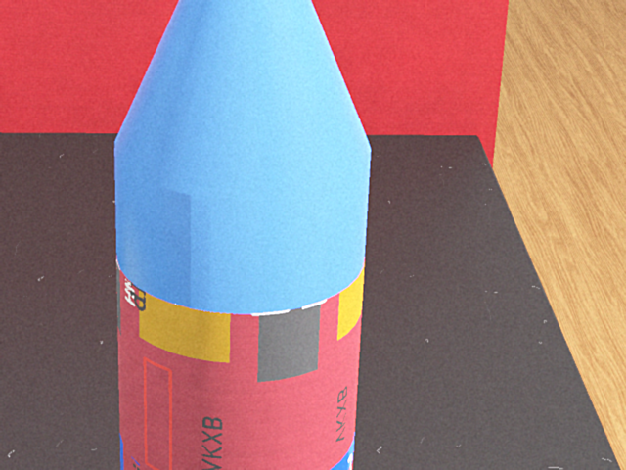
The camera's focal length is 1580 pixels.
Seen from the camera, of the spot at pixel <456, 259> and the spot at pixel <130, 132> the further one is the spot at pixel <456, 259>.
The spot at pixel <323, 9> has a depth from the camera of 925 millimetres.
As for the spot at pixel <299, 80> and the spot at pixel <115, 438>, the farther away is the spot at pixel <115, 438>.
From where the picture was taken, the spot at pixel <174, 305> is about 456 millimetres away.
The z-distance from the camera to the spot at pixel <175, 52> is 442 millimetres.
